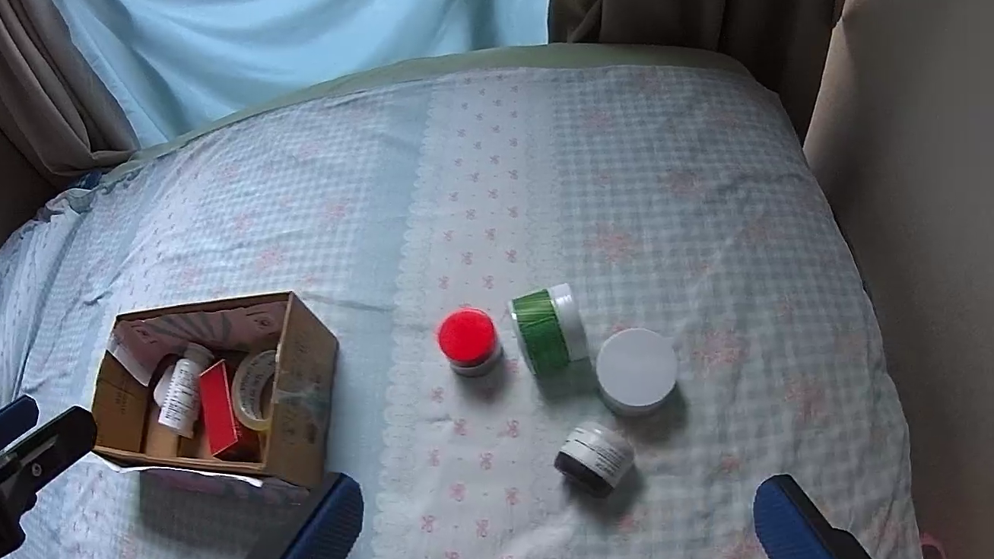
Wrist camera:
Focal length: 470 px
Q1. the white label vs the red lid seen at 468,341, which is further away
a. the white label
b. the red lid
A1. b.

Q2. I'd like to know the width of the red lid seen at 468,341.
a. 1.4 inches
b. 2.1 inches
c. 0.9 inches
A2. b.

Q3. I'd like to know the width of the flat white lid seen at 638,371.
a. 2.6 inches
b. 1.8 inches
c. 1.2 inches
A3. a.

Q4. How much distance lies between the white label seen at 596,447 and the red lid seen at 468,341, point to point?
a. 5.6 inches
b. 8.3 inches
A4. a.

